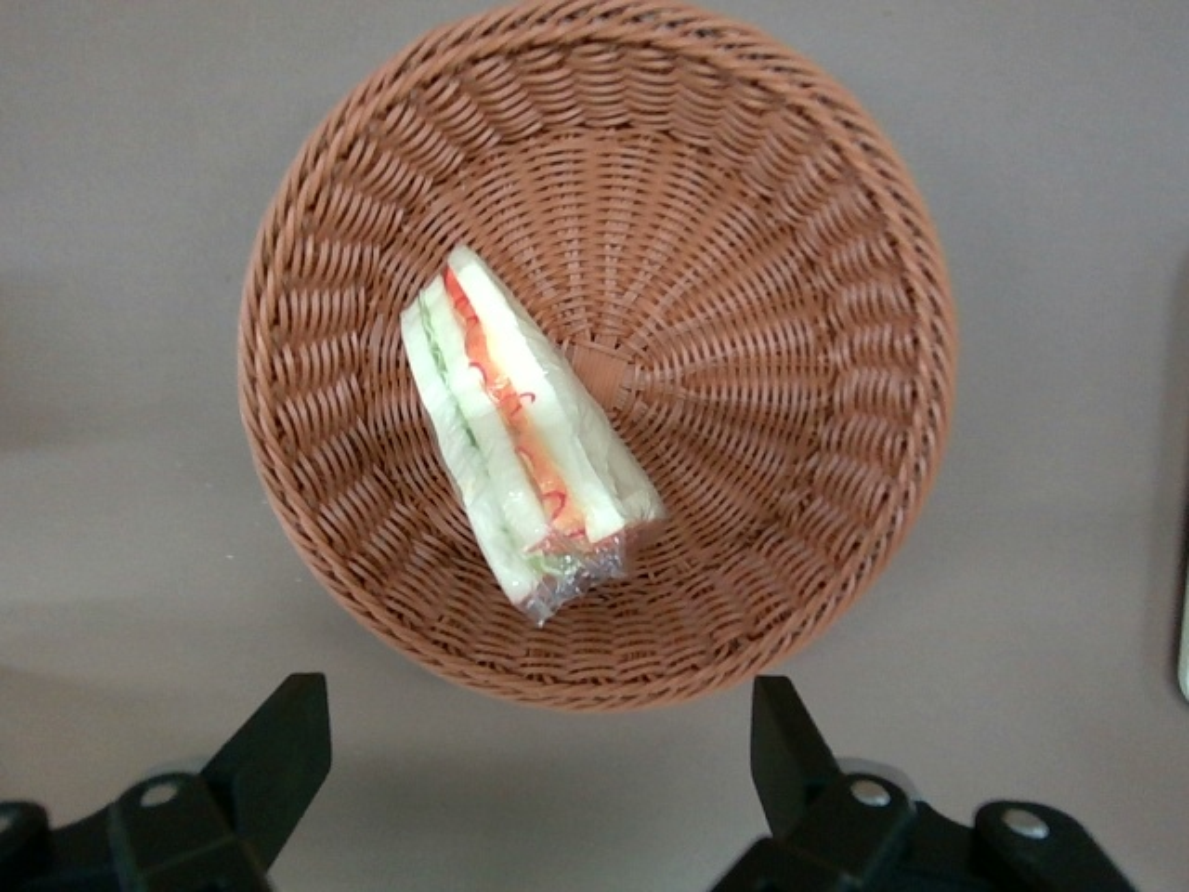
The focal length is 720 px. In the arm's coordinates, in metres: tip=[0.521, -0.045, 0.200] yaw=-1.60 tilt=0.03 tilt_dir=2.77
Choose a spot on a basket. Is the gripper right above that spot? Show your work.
Basket: pixel (692, 205)
Where the gripper would land: (562, 575)
Error right in the picture ≈ 0.053 m
Error up in the picture ≈ 0.129 m
Picture right, in the arm's axes = (cos(yaw), sin(yaw)) = (cos(-1.60), sin(-1.60)) = (-0.029, -1.000)
Picture up, in the arm's axes = (-sin(yaw), cos(yaw)) = (1.000, -0.029)
Move = error right × picture right + error up × picture up = 0.053 × (-0.029, -1.000) + 0.129 × (1.000, -0.029) = (0.127, -0.057) m
New position = tip + move = (0.521, -0.045) + (0.127, -0.057) = (0.648, -0.102) m
Length of the move = √(0.127² + (-0.057)²) = 0.139 m
Lined up (within 0.02 m)? 0.139 ≥ 0.02, so no
